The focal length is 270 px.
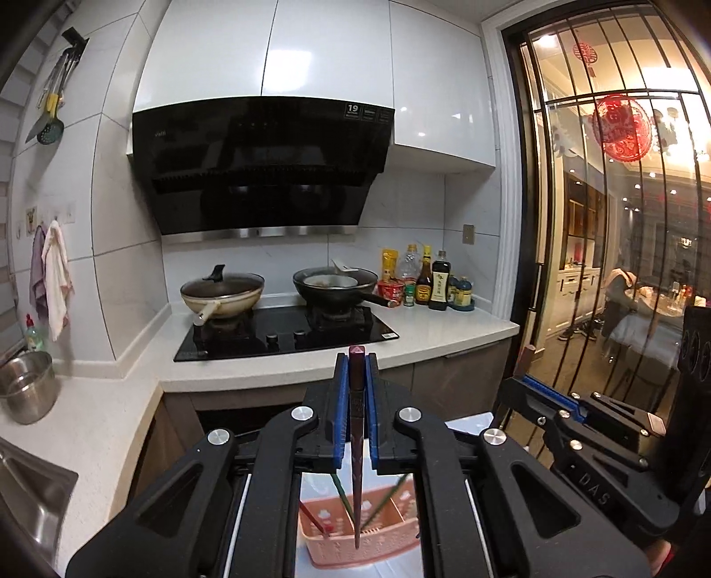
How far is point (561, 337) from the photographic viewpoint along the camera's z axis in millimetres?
2529

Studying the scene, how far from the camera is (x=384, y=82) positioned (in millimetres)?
773

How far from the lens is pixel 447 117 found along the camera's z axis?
2.897 feet

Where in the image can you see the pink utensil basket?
(360, 538)

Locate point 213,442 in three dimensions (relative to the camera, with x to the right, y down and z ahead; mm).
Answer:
(-40, 44, 61)

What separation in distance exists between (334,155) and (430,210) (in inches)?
29.10

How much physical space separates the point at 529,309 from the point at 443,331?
44.6cm

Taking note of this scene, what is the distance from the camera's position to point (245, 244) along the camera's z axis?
1.131 metres

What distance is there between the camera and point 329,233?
120.7 centimetres

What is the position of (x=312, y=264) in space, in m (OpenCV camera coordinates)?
(-0.201, -0.113, 1.259)

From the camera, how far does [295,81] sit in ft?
2.238

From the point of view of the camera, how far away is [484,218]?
3.756 ft

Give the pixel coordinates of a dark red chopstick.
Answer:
[355, 467]

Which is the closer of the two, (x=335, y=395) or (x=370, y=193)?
(x=335, y=395)

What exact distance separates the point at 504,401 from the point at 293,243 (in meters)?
1.159

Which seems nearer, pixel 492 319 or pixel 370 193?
pixel 492 319

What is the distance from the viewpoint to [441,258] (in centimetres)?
117.9

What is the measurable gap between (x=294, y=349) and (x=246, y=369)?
177mm
